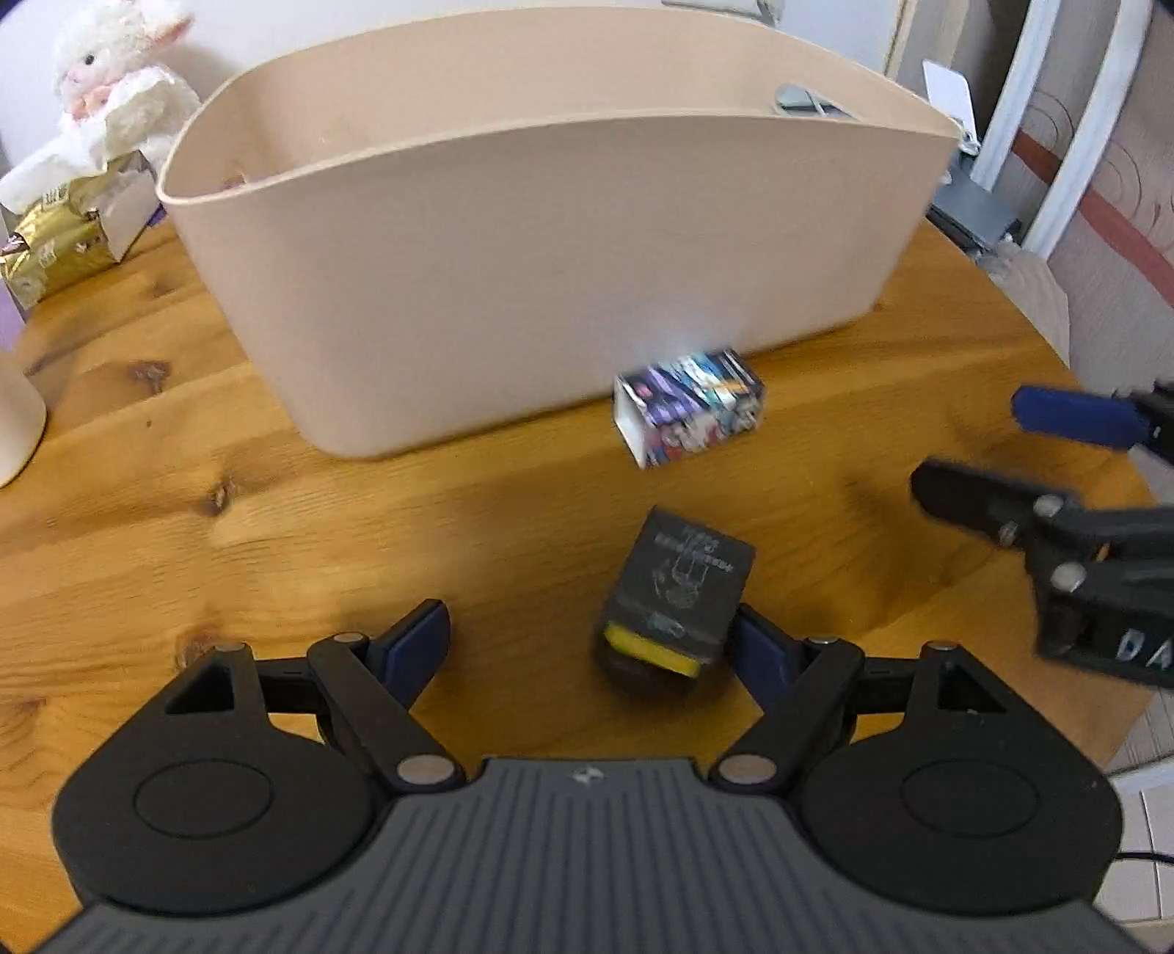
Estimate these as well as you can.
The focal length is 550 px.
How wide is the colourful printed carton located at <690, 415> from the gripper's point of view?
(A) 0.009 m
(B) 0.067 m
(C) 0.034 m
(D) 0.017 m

C

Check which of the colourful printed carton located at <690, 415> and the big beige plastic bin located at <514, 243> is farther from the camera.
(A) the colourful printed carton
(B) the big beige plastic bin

A

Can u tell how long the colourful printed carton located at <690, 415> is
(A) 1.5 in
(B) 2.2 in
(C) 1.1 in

B

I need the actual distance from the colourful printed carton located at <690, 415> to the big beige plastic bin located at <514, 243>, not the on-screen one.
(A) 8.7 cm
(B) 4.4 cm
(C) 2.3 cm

A

